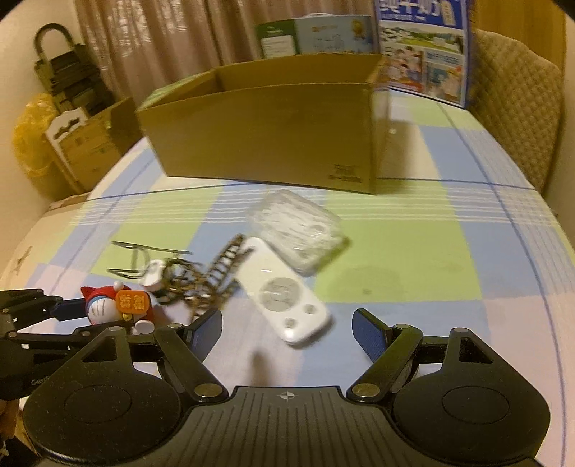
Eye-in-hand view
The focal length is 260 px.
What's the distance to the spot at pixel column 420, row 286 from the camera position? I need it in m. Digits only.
0.204
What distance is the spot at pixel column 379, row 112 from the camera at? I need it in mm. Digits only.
267
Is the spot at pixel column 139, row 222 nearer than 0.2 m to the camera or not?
no
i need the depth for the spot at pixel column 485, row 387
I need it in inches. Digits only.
1.9
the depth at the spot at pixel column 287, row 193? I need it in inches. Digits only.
10.7
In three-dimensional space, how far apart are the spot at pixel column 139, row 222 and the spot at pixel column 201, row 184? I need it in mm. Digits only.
108
